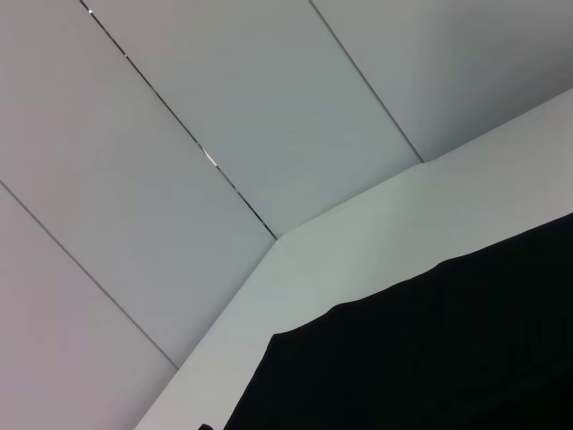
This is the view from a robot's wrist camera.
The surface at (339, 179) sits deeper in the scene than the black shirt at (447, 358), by 25 inches.
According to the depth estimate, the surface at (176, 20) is 42 inches from the camera.
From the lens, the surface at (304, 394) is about 24 inches away.
